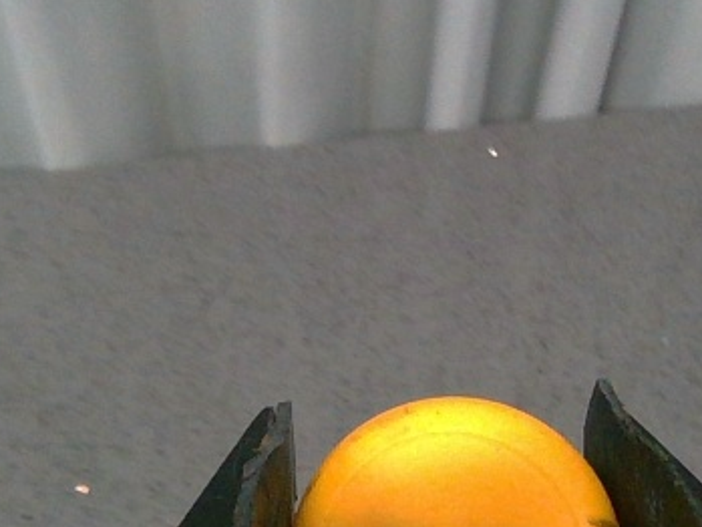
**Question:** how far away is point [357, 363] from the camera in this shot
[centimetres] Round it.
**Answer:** About 40 centimetres

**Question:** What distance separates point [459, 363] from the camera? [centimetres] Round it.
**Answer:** About 40 centimetres

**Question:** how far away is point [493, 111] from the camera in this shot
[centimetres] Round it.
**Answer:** About 57 centimetres

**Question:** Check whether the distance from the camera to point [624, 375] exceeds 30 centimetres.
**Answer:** Yes

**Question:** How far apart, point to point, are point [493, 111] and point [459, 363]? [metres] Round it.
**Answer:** About 0.23 metres

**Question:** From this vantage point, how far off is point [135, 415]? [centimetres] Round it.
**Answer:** About 37 centimetres

